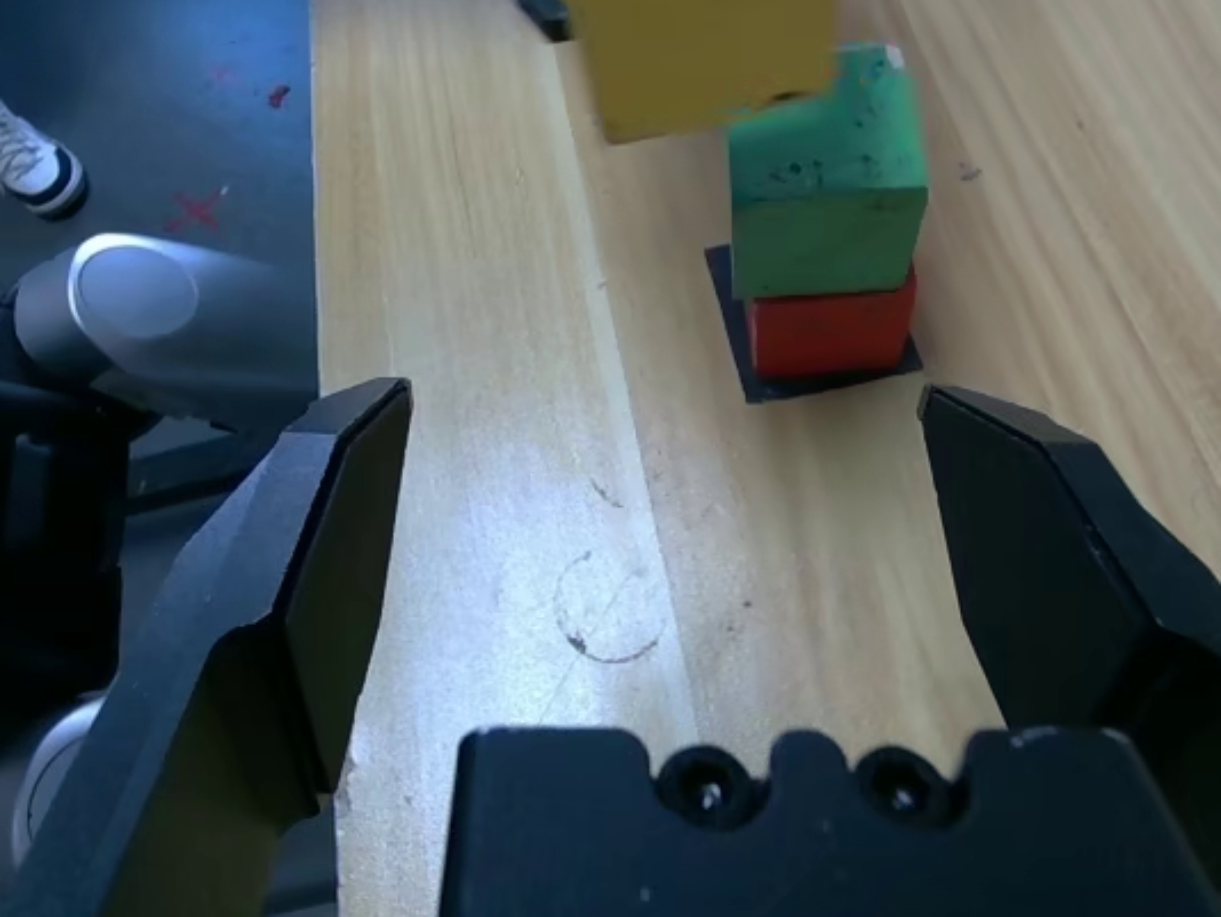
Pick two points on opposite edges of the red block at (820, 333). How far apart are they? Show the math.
True span ~ 3.9 cm
Opposite edges: (751, 348), (910, 316)
Apparent span = sqrt((910 - 751)**2 + (348 - 316)**2) = 162 px
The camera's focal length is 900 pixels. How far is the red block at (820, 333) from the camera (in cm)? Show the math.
Depth = focal length * true span / apparent span = 900 * 3.9 / 162 = 21.7 cm
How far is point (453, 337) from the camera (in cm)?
26.9
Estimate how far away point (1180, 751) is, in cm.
7.9
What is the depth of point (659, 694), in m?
0.211
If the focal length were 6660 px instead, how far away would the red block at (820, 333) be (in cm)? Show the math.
Depth = focal length * true span / apparent span = 6660 * 3.9 / 162 = 160.3 cm
